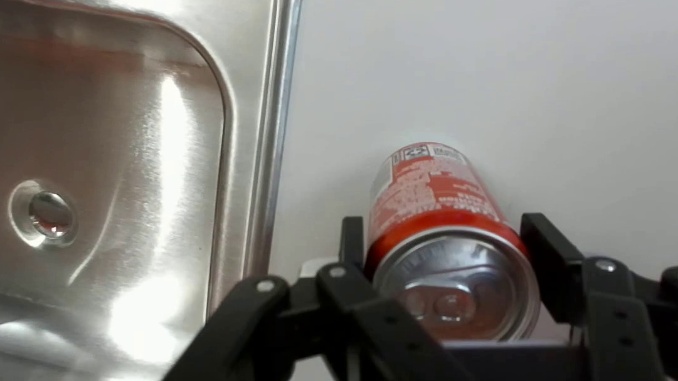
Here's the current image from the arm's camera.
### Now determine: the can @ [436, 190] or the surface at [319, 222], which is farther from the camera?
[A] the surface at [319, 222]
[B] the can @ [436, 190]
A

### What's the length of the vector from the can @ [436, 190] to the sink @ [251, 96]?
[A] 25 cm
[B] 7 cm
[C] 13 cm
C

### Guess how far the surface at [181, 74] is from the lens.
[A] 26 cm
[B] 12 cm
A

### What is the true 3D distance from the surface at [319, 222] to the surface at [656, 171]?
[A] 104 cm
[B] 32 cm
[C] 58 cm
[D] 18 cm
D

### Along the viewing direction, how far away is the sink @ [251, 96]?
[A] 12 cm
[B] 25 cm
B

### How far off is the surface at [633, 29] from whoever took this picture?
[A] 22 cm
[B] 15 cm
A

